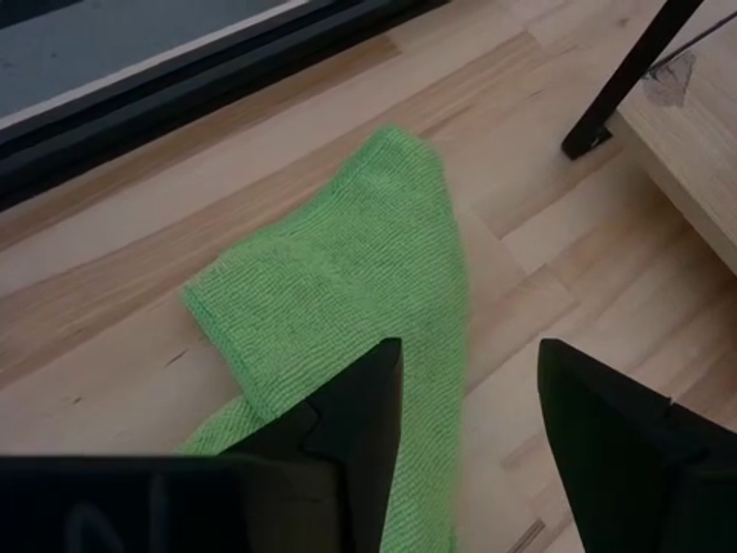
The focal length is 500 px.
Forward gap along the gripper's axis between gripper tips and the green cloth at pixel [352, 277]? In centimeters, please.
9.1
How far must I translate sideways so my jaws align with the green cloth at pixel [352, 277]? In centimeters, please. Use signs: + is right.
-4.2
